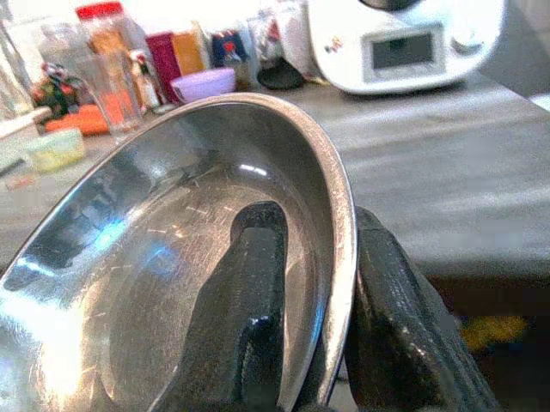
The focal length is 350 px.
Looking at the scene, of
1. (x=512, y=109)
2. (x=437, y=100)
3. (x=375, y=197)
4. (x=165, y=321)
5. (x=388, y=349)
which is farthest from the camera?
(x=437, y=100)

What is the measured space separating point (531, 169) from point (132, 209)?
310 mm

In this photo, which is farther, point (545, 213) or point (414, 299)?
point (545, 213)

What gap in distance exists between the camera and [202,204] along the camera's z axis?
16.9 centimetres

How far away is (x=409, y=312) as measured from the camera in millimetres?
60

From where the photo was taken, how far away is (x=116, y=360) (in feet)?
0.465

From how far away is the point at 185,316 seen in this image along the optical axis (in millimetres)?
140

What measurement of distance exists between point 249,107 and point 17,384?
0.145 m

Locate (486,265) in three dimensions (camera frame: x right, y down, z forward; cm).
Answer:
(13.1, 4.0, 21.4)

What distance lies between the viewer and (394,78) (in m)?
0.525

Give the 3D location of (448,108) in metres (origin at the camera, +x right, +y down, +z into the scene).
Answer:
(0.230, -0.122, 0.459)

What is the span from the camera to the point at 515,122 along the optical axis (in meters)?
0.381

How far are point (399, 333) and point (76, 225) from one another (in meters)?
0.162

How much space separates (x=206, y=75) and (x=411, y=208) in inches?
24.56

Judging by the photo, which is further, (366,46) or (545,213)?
(366,46)

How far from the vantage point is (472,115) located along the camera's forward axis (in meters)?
0.422

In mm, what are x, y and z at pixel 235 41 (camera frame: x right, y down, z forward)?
(-89, -359, 786)

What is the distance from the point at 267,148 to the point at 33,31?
3.635 feet

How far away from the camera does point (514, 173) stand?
28.9 centimetres

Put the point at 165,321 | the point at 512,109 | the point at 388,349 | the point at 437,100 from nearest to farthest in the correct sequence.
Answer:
the point at 388,349 → the point at 165,321 → the point at 512,109 → the point at 437,100

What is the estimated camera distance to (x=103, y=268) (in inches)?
6.75

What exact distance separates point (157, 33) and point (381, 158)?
751 millimetres

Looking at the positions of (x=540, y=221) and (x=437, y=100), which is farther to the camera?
(x=437, y=100)
